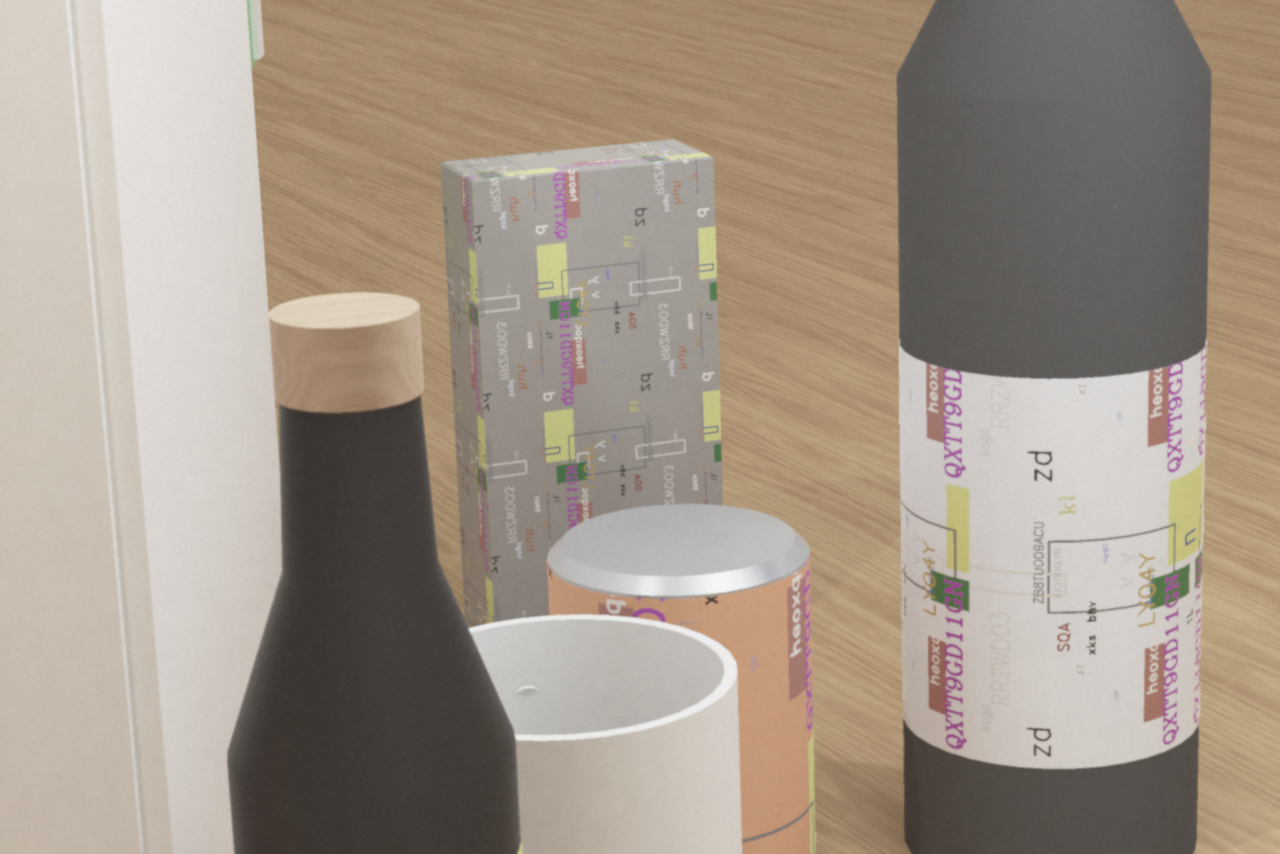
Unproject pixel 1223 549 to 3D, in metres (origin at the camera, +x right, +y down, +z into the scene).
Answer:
(0.228, 0.048, 1.144)

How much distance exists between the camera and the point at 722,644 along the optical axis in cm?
79.6

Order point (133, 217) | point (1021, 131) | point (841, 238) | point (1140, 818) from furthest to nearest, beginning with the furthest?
point (841, 238) > point (1140, 818) > point (1021, 131) > point (133, 217)

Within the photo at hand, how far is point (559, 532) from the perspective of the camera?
999mm

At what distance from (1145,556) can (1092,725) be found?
2.01 inches

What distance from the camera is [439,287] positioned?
64.14 inches

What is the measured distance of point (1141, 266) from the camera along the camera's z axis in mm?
800

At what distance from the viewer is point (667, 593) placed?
79.1 centimetres

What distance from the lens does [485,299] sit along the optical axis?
3.181 feet

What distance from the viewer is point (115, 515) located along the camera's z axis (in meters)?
0.731

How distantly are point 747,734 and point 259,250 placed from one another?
231 millimetres

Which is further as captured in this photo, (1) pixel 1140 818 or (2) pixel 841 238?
(2) pixel 841 238

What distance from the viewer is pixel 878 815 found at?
908 mm

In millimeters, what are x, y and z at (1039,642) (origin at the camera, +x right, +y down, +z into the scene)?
(113, 61, 826)

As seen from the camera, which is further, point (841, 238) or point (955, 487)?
point (841, 238)

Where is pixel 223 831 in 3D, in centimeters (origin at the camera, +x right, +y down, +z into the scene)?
(-11.8, 11.4, 82.8)

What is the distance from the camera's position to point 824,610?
1.092 meters

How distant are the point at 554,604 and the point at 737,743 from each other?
0.114 metres

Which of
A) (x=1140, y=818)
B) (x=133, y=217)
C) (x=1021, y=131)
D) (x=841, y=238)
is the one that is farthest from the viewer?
(x=841, y=238)

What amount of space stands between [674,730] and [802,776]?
0.482 feet

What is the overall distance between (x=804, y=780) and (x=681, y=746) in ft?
0.477

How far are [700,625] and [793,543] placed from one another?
0.138 ft
